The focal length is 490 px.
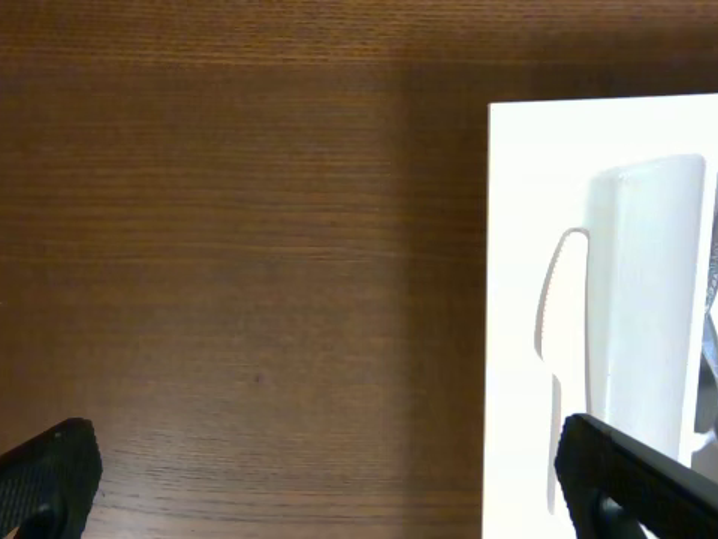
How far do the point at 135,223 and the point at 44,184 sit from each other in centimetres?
5.7

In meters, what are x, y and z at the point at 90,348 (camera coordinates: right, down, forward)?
(-0.160, 0.047, 0.279)

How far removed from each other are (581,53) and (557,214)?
83mm

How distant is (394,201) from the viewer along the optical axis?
265mm

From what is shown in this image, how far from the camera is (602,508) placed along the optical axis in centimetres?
8.5

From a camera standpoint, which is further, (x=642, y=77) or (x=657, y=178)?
(x=642, y=77)

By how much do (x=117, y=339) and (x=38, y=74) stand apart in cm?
15.4

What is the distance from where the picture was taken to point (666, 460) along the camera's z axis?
7.5 cm

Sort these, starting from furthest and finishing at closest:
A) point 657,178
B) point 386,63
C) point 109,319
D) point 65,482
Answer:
1. point 109,319
2. point 386,63
3. point 657,178
4. point 65,482

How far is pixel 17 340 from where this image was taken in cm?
27.9

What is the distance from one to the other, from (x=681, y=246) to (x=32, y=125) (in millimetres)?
335

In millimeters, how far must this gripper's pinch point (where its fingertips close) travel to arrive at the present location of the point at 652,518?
54

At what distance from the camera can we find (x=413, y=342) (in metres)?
0.278

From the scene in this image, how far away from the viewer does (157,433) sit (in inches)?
11.32

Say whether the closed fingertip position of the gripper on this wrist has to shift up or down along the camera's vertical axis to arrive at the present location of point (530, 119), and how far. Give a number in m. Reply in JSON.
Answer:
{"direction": "up", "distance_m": 0.098}

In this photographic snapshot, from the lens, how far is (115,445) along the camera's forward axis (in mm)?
289

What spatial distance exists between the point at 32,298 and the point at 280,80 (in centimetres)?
19.3

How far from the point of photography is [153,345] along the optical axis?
0.279 m

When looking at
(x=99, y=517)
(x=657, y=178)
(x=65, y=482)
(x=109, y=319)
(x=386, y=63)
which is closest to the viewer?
(x=65, y=482)

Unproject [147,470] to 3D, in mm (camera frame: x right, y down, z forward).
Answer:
(-131, 125, 291)

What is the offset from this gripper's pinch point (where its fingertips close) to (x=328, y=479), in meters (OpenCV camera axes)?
(-0.012, 0.093, 0.196)

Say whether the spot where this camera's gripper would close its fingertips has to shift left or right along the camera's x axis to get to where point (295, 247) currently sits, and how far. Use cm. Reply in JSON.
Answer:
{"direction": "left", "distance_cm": 2.9}

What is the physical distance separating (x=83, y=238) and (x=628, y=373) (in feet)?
1.004

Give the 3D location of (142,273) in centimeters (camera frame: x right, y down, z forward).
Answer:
(-12.4, 0.2, 27.2)

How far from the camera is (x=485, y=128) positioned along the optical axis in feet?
0.851

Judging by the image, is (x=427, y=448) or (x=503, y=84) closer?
(x=503, y=84)

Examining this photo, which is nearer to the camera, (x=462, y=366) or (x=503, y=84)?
(x=503, y=84)
